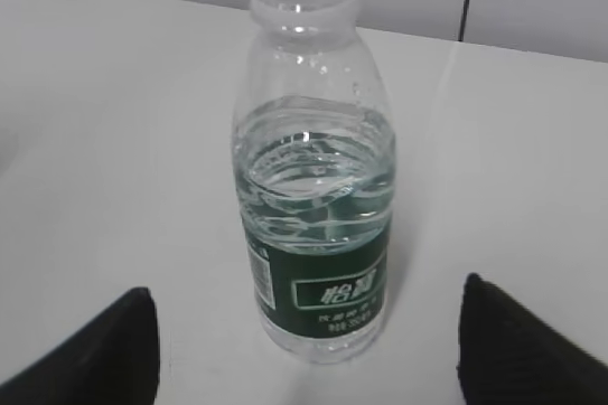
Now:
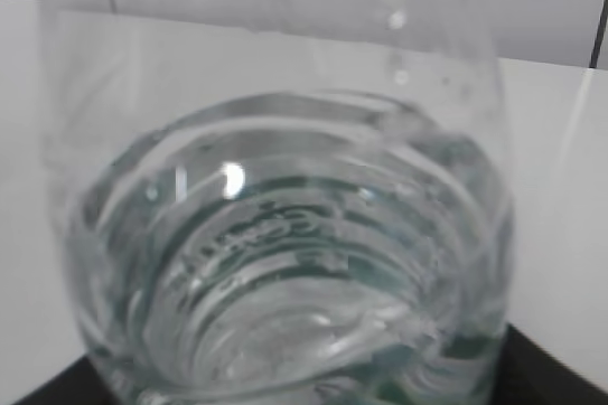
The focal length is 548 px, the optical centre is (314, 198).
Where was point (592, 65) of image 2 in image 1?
[460, 38]
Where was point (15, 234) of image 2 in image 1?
[67, 176]
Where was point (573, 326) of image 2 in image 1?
[438, 208]
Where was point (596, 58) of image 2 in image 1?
[462, 33]
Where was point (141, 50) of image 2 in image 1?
[111, 25]
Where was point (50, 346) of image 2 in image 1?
[126, 242]
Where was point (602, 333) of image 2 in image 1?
[453, 211]
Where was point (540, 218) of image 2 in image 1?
[422, 149]
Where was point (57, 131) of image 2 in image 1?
[65, 98]
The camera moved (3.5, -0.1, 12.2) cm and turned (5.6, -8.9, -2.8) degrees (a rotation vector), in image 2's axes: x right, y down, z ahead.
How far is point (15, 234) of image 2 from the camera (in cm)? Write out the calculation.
Match in image 1: (67, 176)
Lens distortion: small
Without the rotation = (67, 176) rotated by (-5.6, 8.9, 2.8) degrees = (163, 220)
Disparity in x = 163 - 15 = 148 px
Pixels from centre = 163 - 314 = -151 px
Depth = (focal length × move right - pixels from centre × move ahead) / disparity = (548 × 3.5 - (-151) × 12.2) / 148 = (1918 - (-1842.2)) / 148 = 3760.2 / 148 = 25.4 cm
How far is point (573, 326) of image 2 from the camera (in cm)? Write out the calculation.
Match in image 1: (438, 208)
Lens distortion: small
Without the rotation = (438, 208) rotated by (-5.6, 8.9, 2.8) degrees = (531, 272)
Disparity in y = 272 - 326 = -54 px
Pixels from centre = 272 - 198 = 74 px
Depth = (focal length × move down - pixels from centre × move ahead) / disparity = (548 × (-0.1) - 74 × 12.2) / (-54) = (-54.8 - 902.8) / (-54) = -957.6 / (-54) = 17.7 cm
